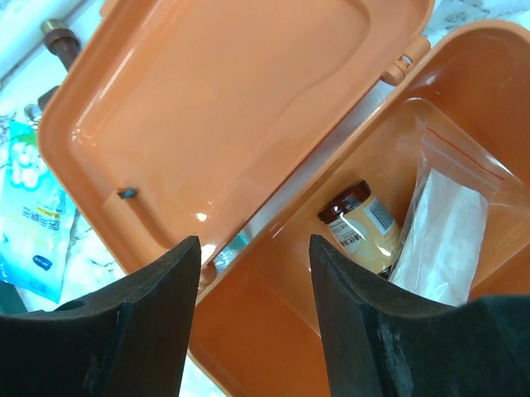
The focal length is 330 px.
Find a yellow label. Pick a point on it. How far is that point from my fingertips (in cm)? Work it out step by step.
Where the fingertips would meet: pixel (253, 243), depth ≈ 14.9 cm
Yellow label: pixel (367, 231), depth ≈ 22.3 cm
Ahead = object depth - fingertip depth = 22.3 - 14.9 = 7.4 cm
Right of the fingertips ≈ 7.5 cm
Down from the fingertips ≈ 0.2 cm
Total distance = √(ahead² + right² + down²) = √(7.4² + 7.5² + 0.2²) = 10.5 cm
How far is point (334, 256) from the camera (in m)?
0.11
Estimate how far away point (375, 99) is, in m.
0.15
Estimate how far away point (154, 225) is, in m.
0.21
